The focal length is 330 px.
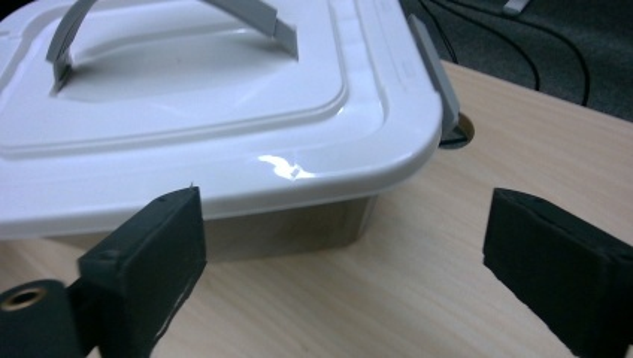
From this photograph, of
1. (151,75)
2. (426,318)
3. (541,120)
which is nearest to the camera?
(151,75)

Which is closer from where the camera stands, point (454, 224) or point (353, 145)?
point (353, 145)

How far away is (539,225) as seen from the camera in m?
0.072

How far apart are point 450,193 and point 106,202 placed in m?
0.230

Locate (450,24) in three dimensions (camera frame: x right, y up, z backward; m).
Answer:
(0.567, 0.652, -1.364)

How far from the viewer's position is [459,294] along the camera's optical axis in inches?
8.56

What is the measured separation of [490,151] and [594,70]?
1.282 m

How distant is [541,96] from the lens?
30.3 centimetres

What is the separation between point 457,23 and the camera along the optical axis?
53.66 inches

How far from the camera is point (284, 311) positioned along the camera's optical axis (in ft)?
0.728

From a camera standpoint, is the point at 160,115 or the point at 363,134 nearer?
the point at 363,134

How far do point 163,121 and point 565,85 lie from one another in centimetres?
139.9

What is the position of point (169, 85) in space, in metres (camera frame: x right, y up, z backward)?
(-0.081, 0.051, -0.178)

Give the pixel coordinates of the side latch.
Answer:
[436, 70]

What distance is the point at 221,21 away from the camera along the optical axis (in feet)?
0.653

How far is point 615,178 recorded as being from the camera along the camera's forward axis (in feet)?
0.828

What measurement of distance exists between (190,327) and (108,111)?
0.149m

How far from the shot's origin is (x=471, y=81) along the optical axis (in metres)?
0.321
